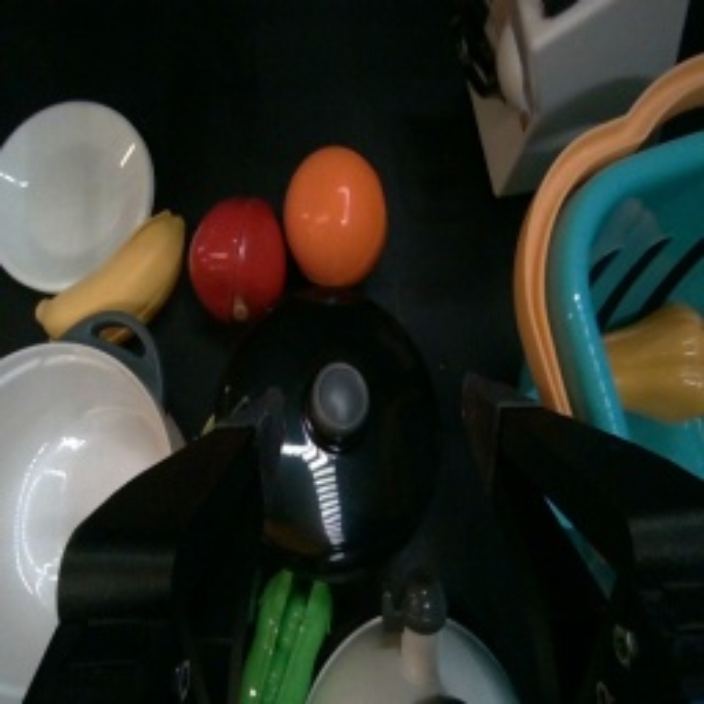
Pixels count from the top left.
Of the white plate at (72,166) and the white pot at (50,540), nearest the camera position is the white pot.
Of point (488,207) and the red fruit at (237,254), nearest the camera position is the red fruit at (237,254).
Of the banana at (122,270) and point (639,193), nearest the camera position is point (639,193).
Of point (512,501) and point (622,614), nearest the camera position is point (622,614).
Of point (587,356) and point (204,345), nearest the camera position is point (587,356).
